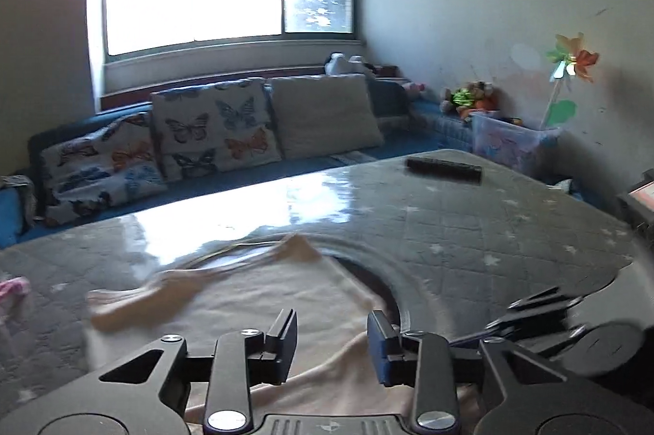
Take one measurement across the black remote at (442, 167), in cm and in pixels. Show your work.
Physical span ≈ 15.9 cm
Edges: (405, 161), (481, 175)
Span in pixels = √((481 - 405)² + (175 - 161)²) = 77 px
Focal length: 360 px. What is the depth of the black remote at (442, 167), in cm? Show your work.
Distance = focal length × physical span / span in pixels = 360 × 15.9 / 77 = 74.3 cm
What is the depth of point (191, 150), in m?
1.631
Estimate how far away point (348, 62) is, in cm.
208.9
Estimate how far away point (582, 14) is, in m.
1.135
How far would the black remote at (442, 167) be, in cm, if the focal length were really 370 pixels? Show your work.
Distance = focal length × physical span / span in pixels = 370 × 15.9 / 77 = 76.4 cm
